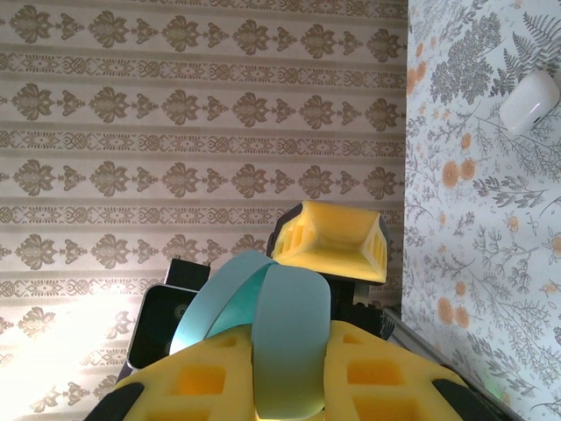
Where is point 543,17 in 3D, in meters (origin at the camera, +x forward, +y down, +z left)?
(0.343, -0.194, -0.263)

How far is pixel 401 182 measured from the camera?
72.3 cm

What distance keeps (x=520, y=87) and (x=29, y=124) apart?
0.778 meters

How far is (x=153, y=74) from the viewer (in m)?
0.659

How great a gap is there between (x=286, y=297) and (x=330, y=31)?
725 mm

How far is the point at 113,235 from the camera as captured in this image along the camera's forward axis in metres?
0.666

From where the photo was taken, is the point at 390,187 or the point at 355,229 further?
the point at 390,187

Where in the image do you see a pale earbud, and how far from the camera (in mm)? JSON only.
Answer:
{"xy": [530, 100], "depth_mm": 332}

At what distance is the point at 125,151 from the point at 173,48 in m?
0.220

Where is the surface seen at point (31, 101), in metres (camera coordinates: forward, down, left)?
(0.636, -0.205, 0.474)

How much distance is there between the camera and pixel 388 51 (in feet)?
2.316

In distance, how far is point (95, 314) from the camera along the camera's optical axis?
66.9cm

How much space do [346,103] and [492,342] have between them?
49.5 cm

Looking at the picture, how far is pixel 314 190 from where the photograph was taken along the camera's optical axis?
70.5 centimetres

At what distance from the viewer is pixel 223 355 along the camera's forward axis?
73 millimetres

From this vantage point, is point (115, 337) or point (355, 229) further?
point (115, 337)

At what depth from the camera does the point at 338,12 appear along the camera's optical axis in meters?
0.691

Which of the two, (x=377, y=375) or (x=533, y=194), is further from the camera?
(x=533, y=194)
